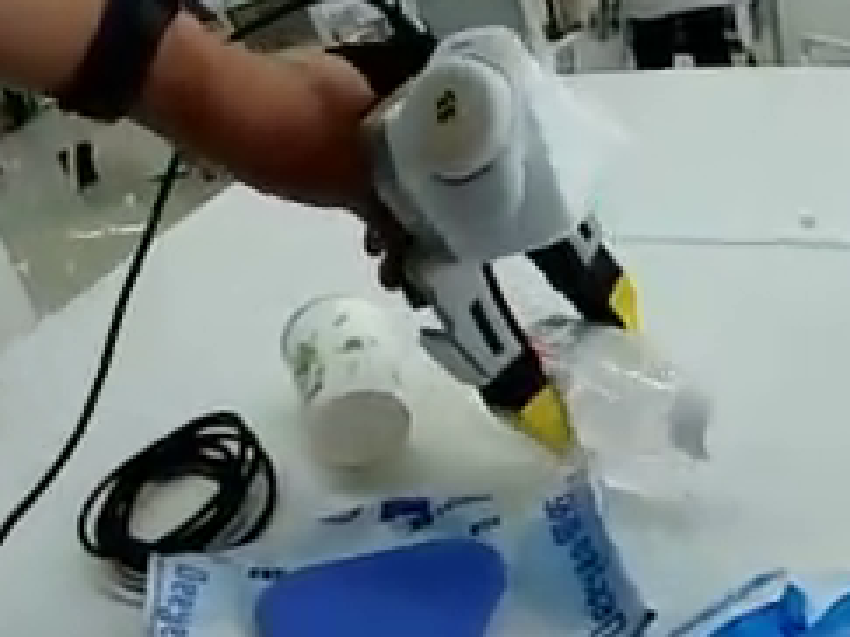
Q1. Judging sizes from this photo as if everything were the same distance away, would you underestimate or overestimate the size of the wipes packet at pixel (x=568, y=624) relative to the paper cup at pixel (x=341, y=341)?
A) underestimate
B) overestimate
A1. B

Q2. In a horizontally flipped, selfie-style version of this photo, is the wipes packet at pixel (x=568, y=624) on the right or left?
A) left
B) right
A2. A

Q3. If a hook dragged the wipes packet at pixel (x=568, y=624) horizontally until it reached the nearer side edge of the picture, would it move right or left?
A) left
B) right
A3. B

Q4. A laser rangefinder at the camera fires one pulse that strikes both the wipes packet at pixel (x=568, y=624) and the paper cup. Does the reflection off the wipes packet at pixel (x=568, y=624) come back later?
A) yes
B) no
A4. B

